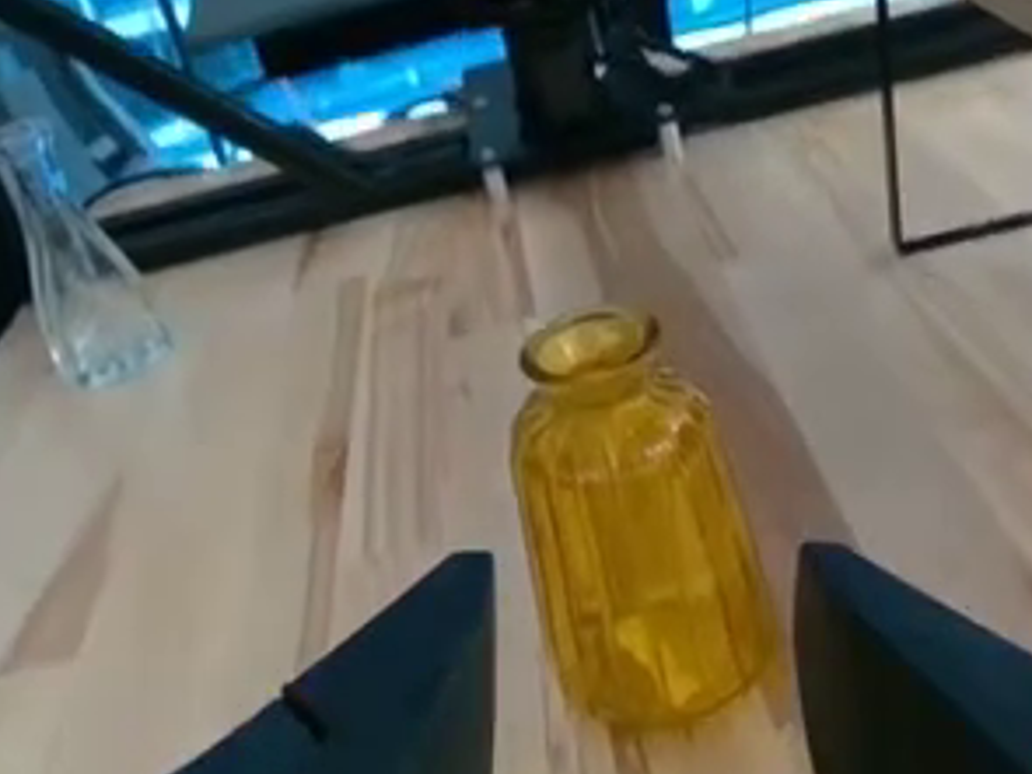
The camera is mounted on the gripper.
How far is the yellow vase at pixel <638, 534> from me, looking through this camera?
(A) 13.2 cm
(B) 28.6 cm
(B) 28.6 cm
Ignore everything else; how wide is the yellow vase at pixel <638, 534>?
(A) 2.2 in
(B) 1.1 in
(A) 2.2 in
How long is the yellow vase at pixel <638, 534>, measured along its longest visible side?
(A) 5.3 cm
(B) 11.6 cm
(B) 11.6 cm
